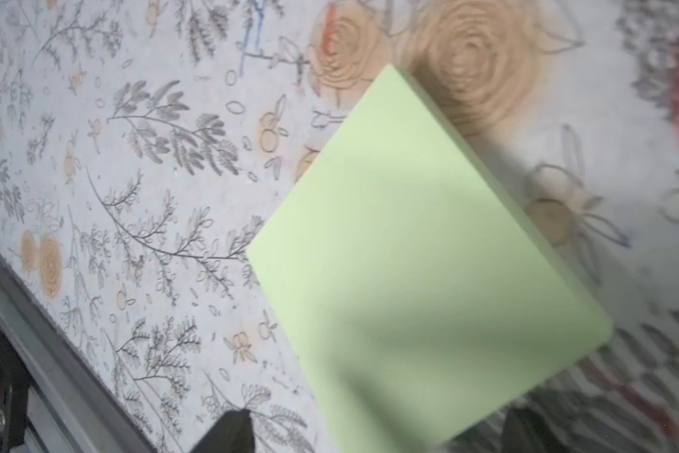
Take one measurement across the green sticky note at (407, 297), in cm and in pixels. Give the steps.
Real size ≈ 7.4 cm
Endpoints: (312, 162), (490, 415)
Size in the image = √((490 − 312)² + (415 − 162)²) = 309 px
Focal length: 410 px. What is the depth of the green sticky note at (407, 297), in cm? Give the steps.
Distance = focal length × real size ÷ size in the image = 410 × 7.4 ÷ 309 = 9.8 cm
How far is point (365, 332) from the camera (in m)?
0.106
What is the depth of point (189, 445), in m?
0.177
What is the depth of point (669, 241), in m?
0.081
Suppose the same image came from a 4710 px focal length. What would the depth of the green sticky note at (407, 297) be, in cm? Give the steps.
Distance = focal length × real size ÷ size in the image = 4710 × 7.4 ÷ 309 = 112.8 cm
